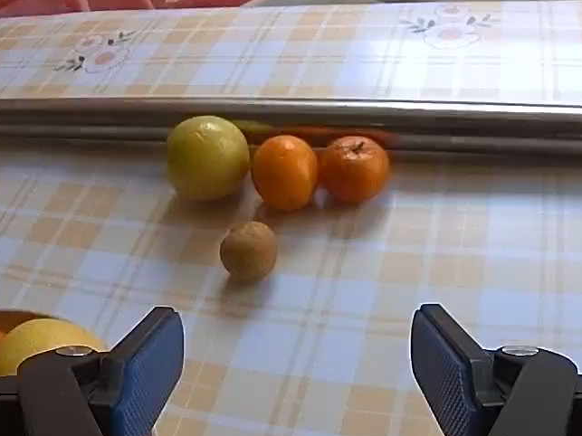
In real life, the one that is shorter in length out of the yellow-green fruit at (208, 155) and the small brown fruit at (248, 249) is the small brown fruit.
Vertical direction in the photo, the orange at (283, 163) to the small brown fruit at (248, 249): down.
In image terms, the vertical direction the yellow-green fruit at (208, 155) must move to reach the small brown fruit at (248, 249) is down.
